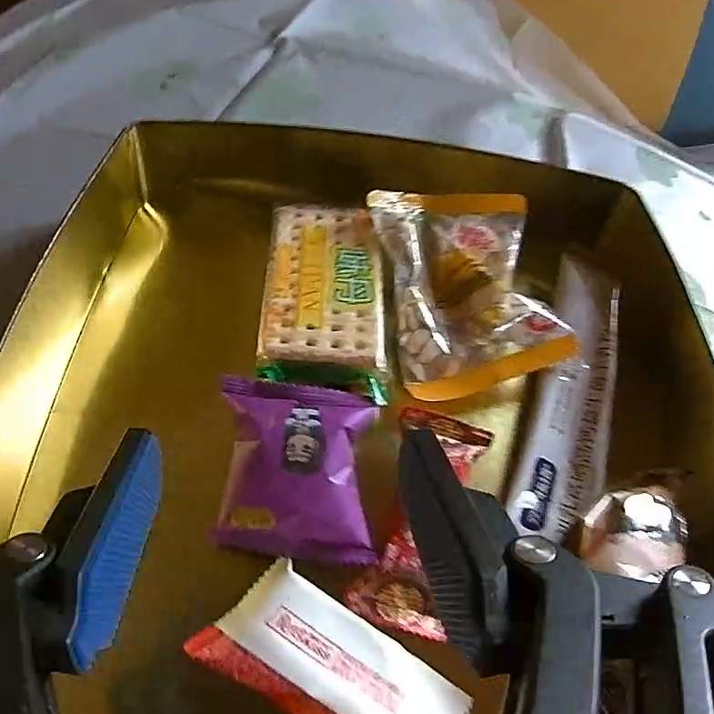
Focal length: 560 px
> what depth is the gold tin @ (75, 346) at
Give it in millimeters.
240 mm
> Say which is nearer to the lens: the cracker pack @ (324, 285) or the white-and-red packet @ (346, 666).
the white-and-red packet
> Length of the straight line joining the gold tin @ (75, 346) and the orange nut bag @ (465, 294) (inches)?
6.8 in
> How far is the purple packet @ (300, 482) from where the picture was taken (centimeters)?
17.7 cm
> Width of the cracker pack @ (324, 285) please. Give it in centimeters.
5.0 cm
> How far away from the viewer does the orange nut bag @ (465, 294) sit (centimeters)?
23.1 cm
